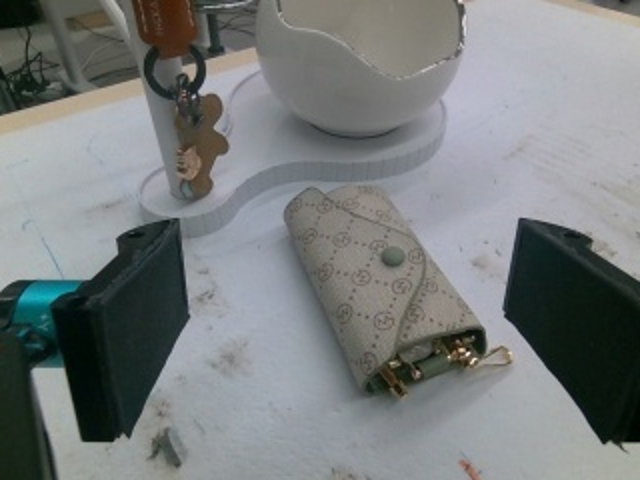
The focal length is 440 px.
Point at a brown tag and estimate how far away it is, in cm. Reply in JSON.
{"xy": [159, 25], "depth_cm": 17.7}
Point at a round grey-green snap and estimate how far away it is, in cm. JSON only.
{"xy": [391, 255], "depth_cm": 19.4}
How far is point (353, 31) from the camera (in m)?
0.339
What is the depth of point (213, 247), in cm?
24.2
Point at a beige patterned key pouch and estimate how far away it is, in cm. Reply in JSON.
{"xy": [409, 331], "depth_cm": 17.4}
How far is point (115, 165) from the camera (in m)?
0.295
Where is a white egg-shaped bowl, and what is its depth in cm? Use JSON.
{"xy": [359, 57], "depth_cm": 23.3}
